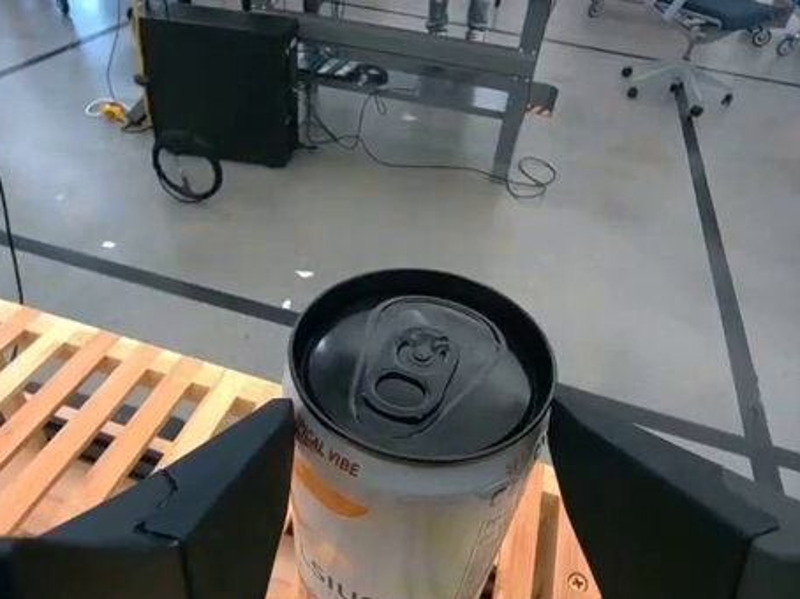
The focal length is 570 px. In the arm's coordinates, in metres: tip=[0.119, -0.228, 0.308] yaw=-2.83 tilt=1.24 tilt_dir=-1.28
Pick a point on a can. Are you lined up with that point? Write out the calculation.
Can: pixel (420, 441)
Where the gripper would land, going straight down: (429, 420)
Offset right in the picture ≈ -0.002 m
Offset up in the picture ≈ -0.004 m
Picture right, in the arm's axes = (cos(yaw), sin(yaw)) = (cos(-2.83), sin(-2.83)) = (-0.952, -0.307)
Picture up, in the arm's axes = (-sin(yaw), cos(yaw)) = (0.307, -0.952)
Move = offset right × picture right + offset up × picture up = -0.002 × (-0.952, -0.307) + (-0.004) × (0.307, -0.952) = (0.001, 0.004) m
Goal = tip + move = (0.119, -0.228) + (0.001, 0.004) = (0.120, -0.224) m
Length of the move = √(0.001² + 0.004²) = 0.004 m
Lined up (within 0.02 m)? 0.004 < 0.02, so yes
